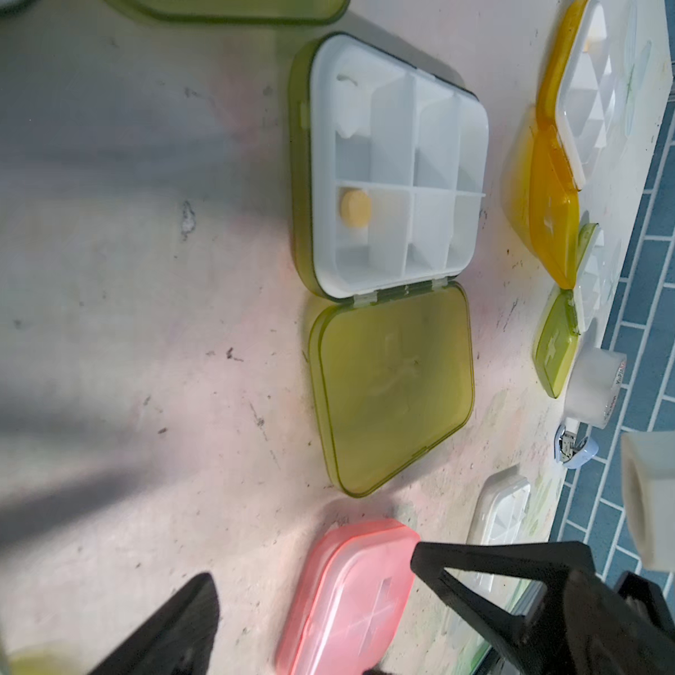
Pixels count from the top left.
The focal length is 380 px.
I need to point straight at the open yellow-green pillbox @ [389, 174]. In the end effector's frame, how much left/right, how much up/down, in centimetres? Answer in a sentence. Aligning the claw with the open yellow-green pillbox @ [389, 174] in gripper coordinates takes 0.1 cm to the left and 8.3 cm up.
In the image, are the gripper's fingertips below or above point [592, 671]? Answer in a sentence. In the image, the gripper's fingertips are above point [592, 671].
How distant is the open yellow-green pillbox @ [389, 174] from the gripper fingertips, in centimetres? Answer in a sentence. The gap between the jaw tips and the open yellow-green pillbox @ [389, 174] is about 11.8 cm.
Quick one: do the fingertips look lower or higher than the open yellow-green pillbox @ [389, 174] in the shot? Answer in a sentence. In the shot, the fingertips appear lower than the open yellow-green pillbox @ [389, 174].
